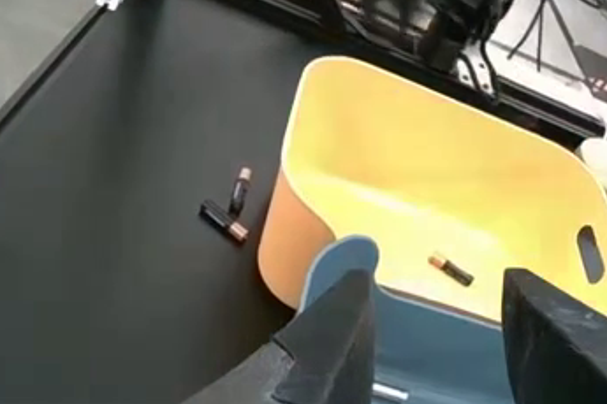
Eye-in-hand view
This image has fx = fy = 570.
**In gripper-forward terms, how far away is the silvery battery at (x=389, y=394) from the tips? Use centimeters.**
23.1 cm

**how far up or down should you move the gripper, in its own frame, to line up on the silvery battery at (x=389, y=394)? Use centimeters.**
down: 21.2 cm

